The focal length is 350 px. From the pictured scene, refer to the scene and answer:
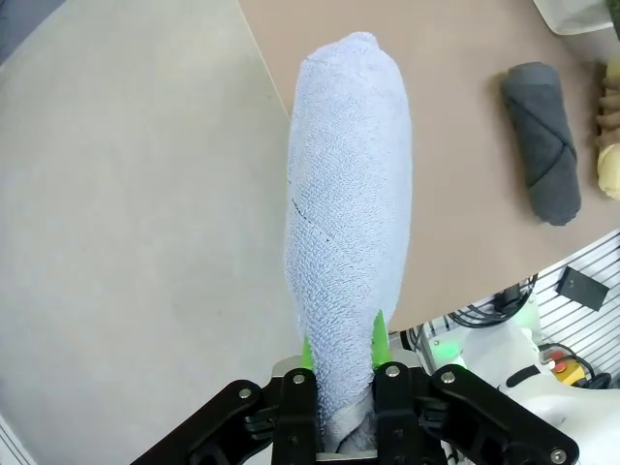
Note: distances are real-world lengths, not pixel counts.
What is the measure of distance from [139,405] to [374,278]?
199.6 cm

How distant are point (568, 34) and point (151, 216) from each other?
1.480m

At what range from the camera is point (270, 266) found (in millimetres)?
1374

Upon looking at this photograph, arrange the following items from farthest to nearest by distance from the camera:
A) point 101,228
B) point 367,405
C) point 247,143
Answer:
point 101,228, point 247,143, point 367,405

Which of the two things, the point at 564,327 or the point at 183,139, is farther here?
the point at 183,139

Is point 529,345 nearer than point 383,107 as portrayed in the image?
No

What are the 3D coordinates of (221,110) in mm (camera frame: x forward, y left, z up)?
(1267, 331, 479)

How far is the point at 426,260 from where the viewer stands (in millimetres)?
456

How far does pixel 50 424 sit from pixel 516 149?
3.051 metres

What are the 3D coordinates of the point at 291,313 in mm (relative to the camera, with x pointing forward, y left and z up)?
(1410, 68, -317)

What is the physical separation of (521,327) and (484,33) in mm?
532

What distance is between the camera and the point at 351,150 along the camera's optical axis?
145 mm

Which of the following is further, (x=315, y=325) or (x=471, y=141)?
(x=471, y=141)

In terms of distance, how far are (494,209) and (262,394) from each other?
434 mm

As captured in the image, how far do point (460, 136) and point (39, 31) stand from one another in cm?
211.5

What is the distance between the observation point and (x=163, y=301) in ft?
4.772

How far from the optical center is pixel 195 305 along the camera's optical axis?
1.440 meters

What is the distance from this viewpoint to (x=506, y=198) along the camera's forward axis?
1.407ft

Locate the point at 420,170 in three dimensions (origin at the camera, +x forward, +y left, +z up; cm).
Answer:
(43.3, -14.6, 8.4)

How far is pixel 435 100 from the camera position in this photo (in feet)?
1.352

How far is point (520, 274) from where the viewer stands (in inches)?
17.63

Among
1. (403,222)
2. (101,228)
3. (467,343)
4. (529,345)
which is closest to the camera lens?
(403,222)

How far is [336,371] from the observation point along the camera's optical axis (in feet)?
0.376
